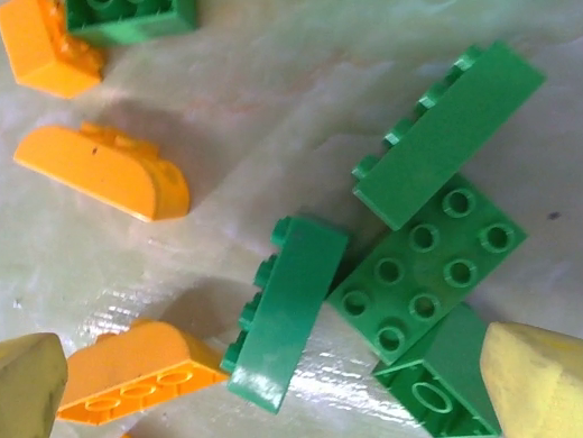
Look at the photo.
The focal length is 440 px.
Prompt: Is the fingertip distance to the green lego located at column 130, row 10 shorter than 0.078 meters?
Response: no

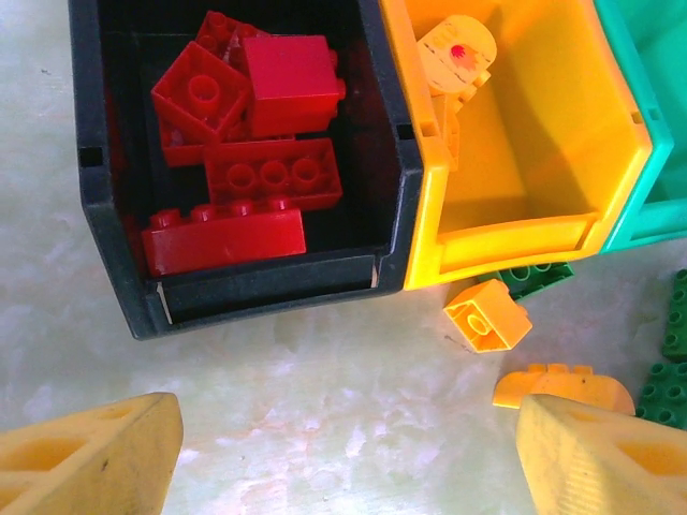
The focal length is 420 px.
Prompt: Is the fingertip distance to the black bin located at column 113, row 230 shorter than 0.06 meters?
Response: no

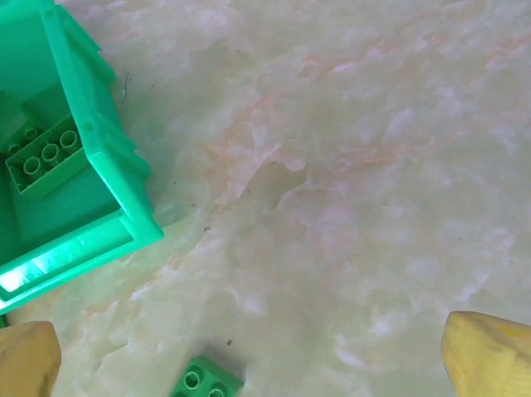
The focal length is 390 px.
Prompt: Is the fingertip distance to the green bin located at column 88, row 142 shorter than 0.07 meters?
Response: no

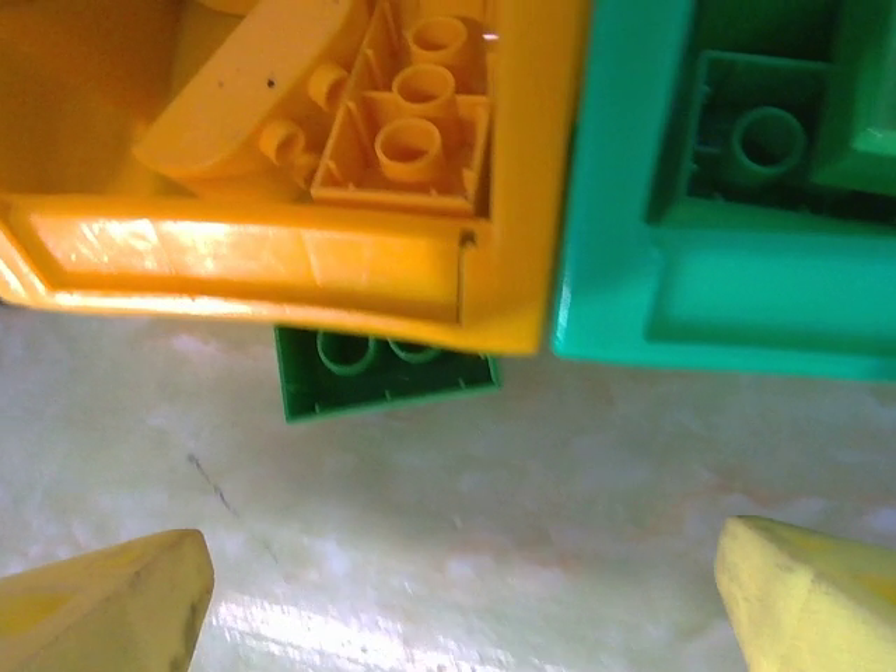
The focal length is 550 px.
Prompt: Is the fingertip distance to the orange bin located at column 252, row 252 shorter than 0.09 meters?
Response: yes

